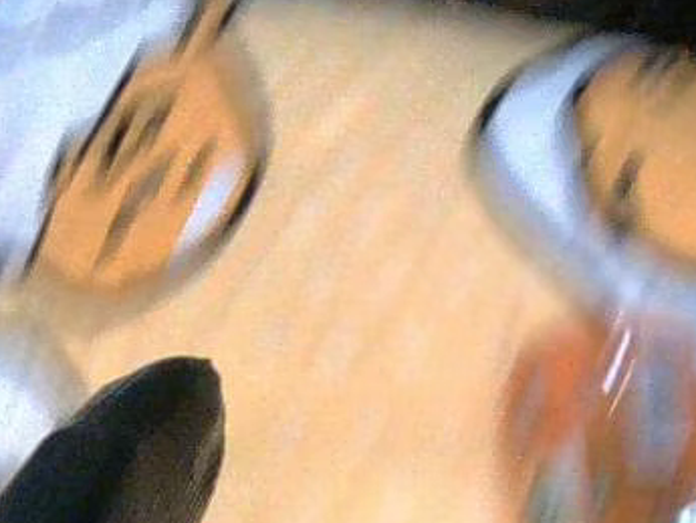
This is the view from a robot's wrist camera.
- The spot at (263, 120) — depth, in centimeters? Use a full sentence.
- The range from the camera to the spot at (263, 120) is 33.5 cm.
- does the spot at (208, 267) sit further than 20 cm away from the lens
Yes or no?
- Yes
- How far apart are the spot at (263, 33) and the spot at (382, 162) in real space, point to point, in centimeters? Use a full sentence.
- distance from the spot at (263, 33) to the spot at (382, 162) is roughly 10.4 cm
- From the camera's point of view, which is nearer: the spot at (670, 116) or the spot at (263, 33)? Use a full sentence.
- Comparing how far the spot at (670, 116) and the spot at (263, 33) are from the camera, the nearer is the spot at (670, 116).
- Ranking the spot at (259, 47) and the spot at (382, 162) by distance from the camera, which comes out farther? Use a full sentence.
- Checking the spot at (259, 47) against the spot at (382, 162), the farther from the camera turns out to be the spot at (259, 47).
